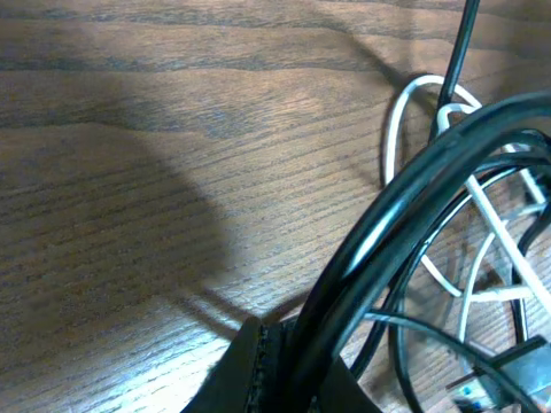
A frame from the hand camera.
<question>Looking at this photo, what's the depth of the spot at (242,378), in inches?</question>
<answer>The spot at (242,378) sits about 2.5 inches away.</answer>
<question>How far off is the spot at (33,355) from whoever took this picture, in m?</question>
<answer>Roughly 0.099 meters from the viewpoint.</answer>
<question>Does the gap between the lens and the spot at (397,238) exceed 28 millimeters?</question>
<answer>Yes.</answer>
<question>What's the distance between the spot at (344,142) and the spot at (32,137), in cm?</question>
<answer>Best guess: 10.1 centimeters.</answer>
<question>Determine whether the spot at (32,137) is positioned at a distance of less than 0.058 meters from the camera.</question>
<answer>No.</answer>
